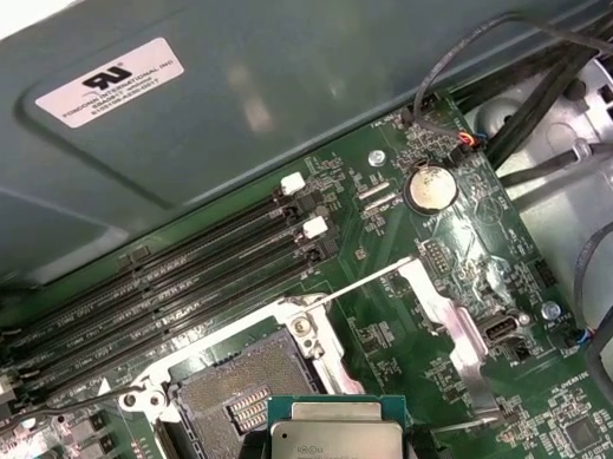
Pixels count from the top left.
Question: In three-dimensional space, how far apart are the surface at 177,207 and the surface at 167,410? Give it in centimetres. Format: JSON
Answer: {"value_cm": 8.8}

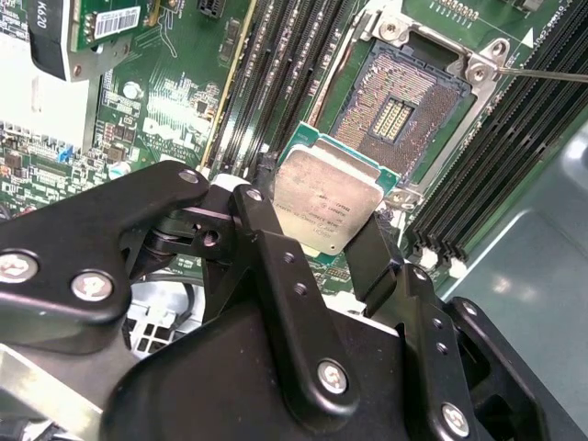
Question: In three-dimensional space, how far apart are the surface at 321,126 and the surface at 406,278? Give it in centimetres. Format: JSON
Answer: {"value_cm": 9.4}

